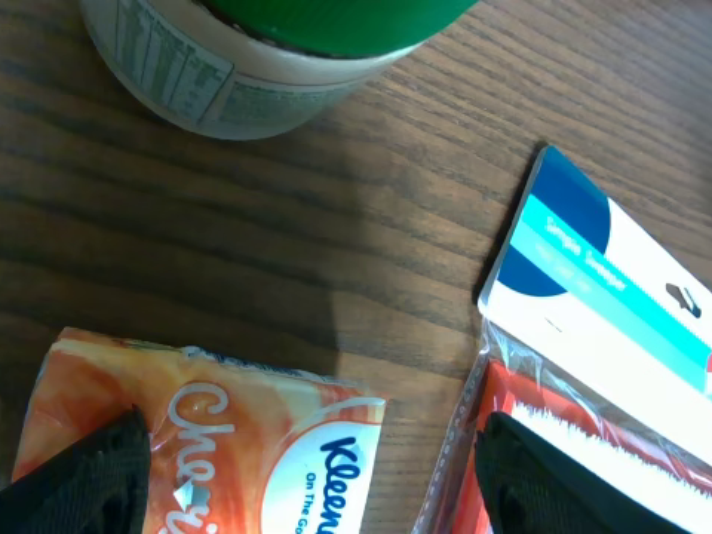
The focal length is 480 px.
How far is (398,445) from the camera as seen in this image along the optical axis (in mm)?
149

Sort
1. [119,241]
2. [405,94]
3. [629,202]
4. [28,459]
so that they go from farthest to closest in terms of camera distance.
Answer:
[629,202], [405,94], [119,241], [28,459]

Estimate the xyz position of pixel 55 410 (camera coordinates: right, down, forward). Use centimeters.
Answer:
(-5.6, 2.7, 8.4)

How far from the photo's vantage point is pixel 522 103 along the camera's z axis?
6.87 inches

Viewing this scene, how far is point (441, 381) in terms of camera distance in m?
0.16

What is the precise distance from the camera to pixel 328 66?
0.07 m

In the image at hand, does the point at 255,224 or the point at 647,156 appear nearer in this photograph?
the point at 255,224

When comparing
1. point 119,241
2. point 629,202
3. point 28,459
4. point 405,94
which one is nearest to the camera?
point 28,459

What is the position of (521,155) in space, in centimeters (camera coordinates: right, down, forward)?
(5.7, -3.9, 17.4)

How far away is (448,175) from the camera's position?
0.16 m

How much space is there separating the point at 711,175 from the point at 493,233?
0.13 meters

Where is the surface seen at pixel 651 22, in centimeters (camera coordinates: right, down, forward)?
(12.2, -10.1, 20.9)

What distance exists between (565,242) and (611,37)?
88mm

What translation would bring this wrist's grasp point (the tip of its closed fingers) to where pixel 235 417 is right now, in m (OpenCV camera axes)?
(-0.015, -0.004, 0.000)

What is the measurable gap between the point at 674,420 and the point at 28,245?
241 millimetres

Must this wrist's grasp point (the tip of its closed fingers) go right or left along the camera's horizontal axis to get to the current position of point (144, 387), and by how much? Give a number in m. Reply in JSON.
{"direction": "left", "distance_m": 0.031}

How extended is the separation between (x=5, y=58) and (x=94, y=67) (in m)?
0.02

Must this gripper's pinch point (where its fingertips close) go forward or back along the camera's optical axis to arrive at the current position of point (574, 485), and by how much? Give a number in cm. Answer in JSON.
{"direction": "back", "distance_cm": 2.7}

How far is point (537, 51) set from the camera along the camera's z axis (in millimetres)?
178

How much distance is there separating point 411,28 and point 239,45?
24mm

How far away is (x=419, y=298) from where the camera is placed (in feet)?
0.50

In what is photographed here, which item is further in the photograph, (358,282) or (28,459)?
(358,282)

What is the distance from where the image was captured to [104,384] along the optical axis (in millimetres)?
87

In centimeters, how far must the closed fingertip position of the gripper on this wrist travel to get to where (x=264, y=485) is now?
1.4

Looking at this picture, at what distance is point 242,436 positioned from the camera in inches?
3.72

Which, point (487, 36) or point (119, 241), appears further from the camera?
point (487, 36)

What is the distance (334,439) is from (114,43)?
9.0 centimetres
